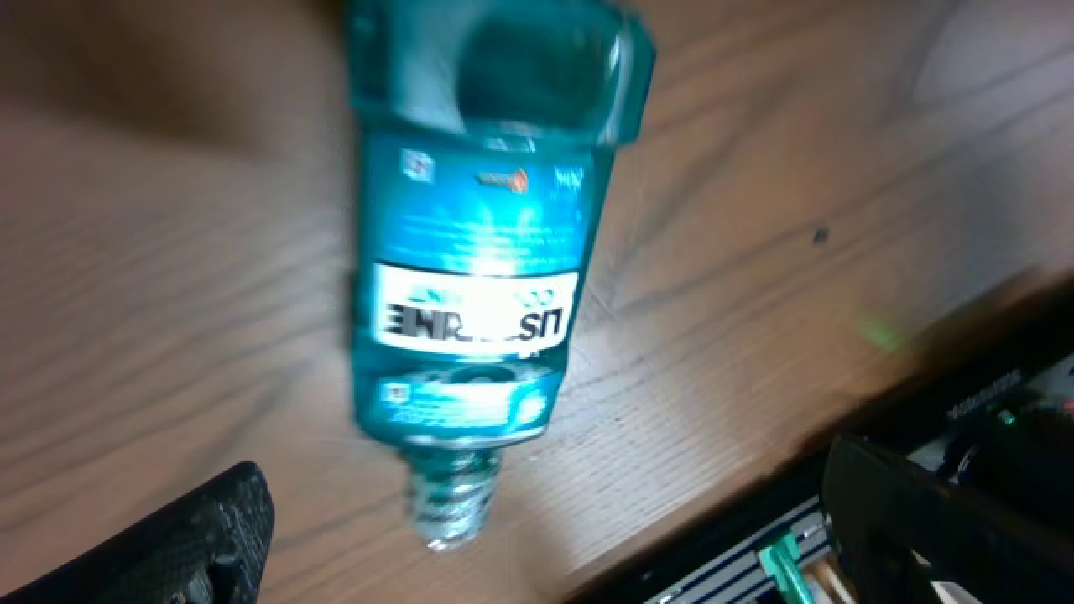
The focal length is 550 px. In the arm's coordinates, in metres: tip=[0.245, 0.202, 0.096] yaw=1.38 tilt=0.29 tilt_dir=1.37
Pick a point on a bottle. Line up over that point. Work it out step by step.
Bottle: at (479, 287)
Where the gripper would land: (462, 323)
Offset right in the picture ≈ 0.005 m
Offset up in the picture ≈ 0.010 m
Picture right, in the arm's axes = (cos(yaw), sin(yaw)) = (cos(1.38), sin(1.38)) = (0.190, 0.982)
Picture up, in the arm's axes = (-sin(yaw), cos(yaw)) = (-0.982, 0.190)
Move = offset right * picture right + offset up * picture up = 0.005 * (0.190, 0.982) + 0.010 * (-0.982, 0.190) = (-0.009, 0.007) m
Goal = tip + move = (0.245, 0.202) + (-0.009, 0.007) = (0.236, 0.209) m
Length of the move = sqrt((-0.009)^2 + 0.007^2) = 0.011 m
Lined up before moving (within 0.02 m)? 0.011 < 0.02, so yes
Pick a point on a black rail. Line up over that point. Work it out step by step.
Black rail: at (940, 418)
Where the gripper would land: (462, 323)
Offset right in the picture ≈ 0.254 m
Offset up in the picture ≈ -0.106 m
Picture right, in the arm's axes = (cos(yaw), sin(yaw)) = (cos(1.38), sin(1.38)) = (0.190, 0.982)
Picture up, in the arm's axes = (-sin(yaw), cos(yaw)) = (-0.982, 0.190)
Move = offset right * picture right + offset up * picture up = 0.254 * (0.190, 0.982) + (-0.106) * (-0.982, 0.190) = (0.152, 0.229) m
Goal = tip + move = (0.245, 0.202) + (0.152, 0.229) = (0.397, 0.431) m
Length of the move = sqrt(0.152^2 + 0.229^2) = 0.275 m
Lined up before moving (within 0.02 m)? 0.275 >= 0.02, so no
